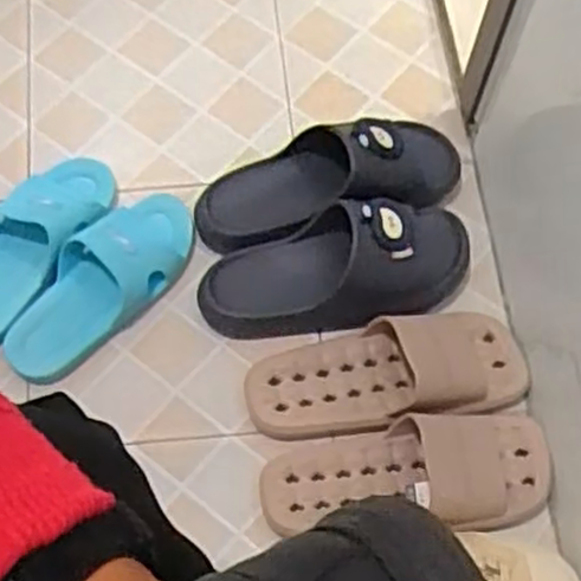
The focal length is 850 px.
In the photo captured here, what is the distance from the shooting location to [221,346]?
887 millimetres

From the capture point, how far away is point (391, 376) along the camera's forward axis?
2.853 ft

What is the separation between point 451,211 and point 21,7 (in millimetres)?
641

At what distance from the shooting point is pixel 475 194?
99.6 centimetres

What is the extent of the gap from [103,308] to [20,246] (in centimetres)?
12.0

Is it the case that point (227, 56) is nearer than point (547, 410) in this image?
No

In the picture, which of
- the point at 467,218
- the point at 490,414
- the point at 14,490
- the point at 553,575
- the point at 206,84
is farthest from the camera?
the point at 206,84

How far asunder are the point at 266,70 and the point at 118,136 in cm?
20.0

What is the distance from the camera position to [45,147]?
3.376ft

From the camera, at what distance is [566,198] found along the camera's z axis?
3.194ft

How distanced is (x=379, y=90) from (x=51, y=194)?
393mm

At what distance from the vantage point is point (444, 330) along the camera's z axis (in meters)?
0.874

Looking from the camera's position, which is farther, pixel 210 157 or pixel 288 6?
pixel 288 6

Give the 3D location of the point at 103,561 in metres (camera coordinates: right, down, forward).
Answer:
(-0.063, 0.091, 0.273)

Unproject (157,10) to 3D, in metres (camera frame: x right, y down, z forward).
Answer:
(-0.170, -0.345, 1.140)

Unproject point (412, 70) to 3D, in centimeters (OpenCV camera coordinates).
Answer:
(13.8, -25.0, 107.7)

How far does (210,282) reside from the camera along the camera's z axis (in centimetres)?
90.9

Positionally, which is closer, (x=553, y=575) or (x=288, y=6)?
(x=553, y=575)

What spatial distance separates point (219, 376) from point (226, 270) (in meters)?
0.118

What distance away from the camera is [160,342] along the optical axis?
0.890 meters

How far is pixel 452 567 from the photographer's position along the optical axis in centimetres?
29.2

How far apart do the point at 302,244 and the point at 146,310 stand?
17.8 cm

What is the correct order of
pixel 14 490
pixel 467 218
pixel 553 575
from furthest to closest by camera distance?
pixel 467 218 → pixel 553 575 → pixel 14 490
